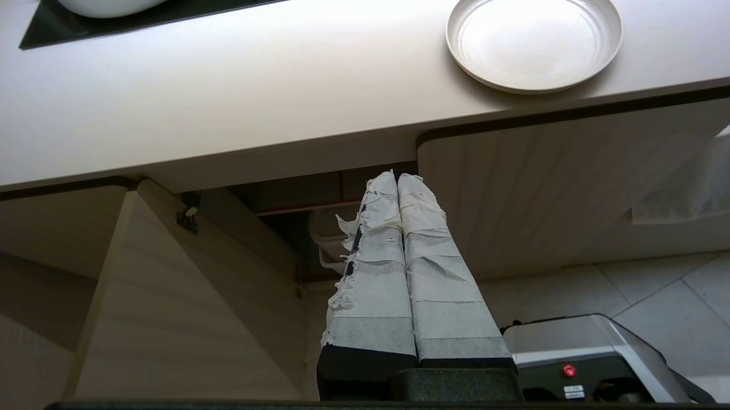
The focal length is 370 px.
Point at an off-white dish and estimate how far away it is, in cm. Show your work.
Location: (531, 46)
Opposite edges: (449, 46), (619, 46)
Apparent size = 619 − 449 = 170 px
Real size ≈ 19.3 cm
Distance = focal length × real size / apparent size = 370 × 19.3 / 170 = 42.0 cm
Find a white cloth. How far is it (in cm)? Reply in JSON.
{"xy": [690, 197], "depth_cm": 78.8}
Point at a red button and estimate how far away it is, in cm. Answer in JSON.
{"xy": [568, 369], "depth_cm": 90.0}
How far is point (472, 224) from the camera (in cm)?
76.0
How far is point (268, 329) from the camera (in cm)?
92.0
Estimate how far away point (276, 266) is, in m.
1.00
